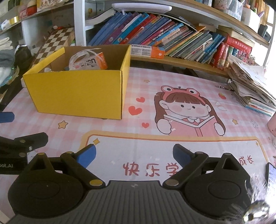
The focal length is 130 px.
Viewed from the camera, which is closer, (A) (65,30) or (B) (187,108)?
(B) (187,108)

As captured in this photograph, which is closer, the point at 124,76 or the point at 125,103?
the point at 124,76

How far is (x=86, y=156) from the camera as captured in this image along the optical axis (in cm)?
10.1

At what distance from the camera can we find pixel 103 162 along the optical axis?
0.216 metres

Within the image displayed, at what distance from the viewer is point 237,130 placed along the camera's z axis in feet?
0.955

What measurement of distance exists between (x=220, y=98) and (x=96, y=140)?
0.452 m

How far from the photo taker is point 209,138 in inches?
10.57

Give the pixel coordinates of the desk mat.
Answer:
(172, 148)

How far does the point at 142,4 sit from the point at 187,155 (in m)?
0.474

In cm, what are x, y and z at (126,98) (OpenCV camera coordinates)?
(-1.8, -4.6, 35.4)

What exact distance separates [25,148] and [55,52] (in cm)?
35.8

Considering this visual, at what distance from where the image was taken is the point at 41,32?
56.3cm

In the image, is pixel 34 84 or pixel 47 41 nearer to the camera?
pixel 34 84

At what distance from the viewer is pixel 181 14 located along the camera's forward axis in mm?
504

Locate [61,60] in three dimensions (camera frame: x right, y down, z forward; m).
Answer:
(-0.246, -0.189, 0.364)

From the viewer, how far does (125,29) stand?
0.477m

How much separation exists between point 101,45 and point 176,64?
12.66 inches

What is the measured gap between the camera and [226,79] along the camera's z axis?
544mm
